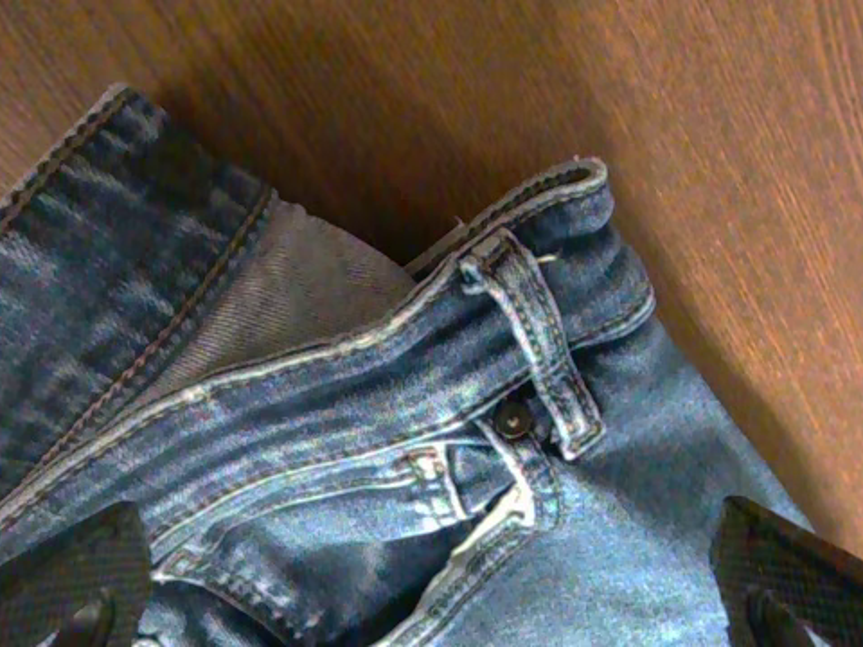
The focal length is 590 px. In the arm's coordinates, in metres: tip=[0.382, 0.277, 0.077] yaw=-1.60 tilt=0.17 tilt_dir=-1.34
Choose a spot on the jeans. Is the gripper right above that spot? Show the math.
Jeans: at (427, 452)
Going straight down, the gripper lands at: (401, 398)
Error right in the image ≈ 0.006 m
Error up in the image ≈ -0.017 m
Image right, in the arm's axes = (cos(yaw), sin(yaw)) = (cos(-1.60), sin(-1.60)) = (-0.029, -1.000)
Image up, in the arm's axes = (-sin(yaw), cos(yaw)) = (1.000, -0.029)
Move = error right × image right + error up × image up = 0.006 × (-0.029, -1.000) + (-0.017) × (1.000, -0.029) = (-0.017, -0.006) m
New position = tip + move = (0.382, 0.277) + (-0.017, -0.006) = (0.365, 0.271) m
Length of the move = √((-0.017)² + (-0.006)²) = 0.018 m
Lined up (within 0.02 m)? 0.018 < 0.02, so yes
